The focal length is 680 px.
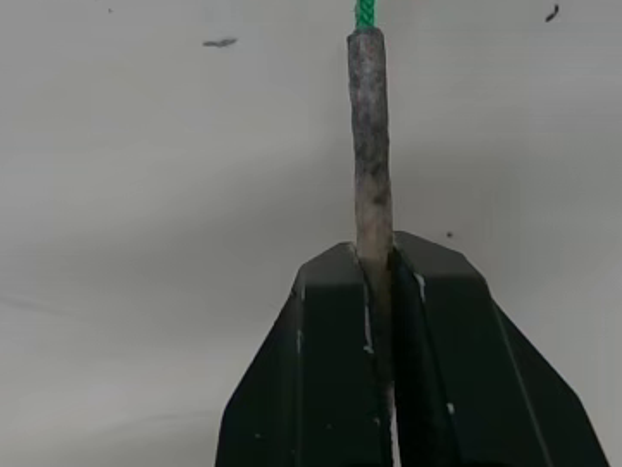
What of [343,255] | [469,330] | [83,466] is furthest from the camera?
[83,466]

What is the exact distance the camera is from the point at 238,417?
0.069 m

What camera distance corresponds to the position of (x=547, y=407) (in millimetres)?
66

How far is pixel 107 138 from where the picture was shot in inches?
4.78

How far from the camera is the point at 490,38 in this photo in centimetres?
12.7

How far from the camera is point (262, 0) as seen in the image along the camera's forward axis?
125mm

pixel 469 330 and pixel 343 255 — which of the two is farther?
pixel 343 255

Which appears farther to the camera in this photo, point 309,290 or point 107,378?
point 107,378

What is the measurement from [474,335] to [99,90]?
84 mm

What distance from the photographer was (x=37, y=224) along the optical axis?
0.120 meters

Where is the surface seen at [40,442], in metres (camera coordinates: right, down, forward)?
(-0.047, 0.036, 0.117)

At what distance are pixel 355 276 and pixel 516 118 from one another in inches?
2.42

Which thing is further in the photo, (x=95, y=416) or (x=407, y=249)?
(x=95, y=416)

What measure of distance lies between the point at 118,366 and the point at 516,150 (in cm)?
8.2

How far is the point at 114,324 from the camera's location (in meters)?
0.120

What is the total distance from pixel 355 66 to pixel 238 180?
0.040 metres

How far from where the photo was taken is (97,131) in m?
0.121

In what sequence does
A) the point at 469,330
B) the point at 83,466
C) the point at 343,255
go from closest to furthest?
the point at 469,330
the point at 343,255
the point at 83,466

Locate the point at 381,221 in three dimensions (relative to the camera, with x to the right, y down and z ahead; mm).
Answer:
(9, -2, 89)

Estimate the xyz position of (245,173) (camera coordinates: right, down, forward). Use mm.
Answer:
(-12, -11, 123)

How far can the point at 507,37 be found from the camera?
127mm

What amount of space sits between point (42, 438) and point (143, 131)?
57mm
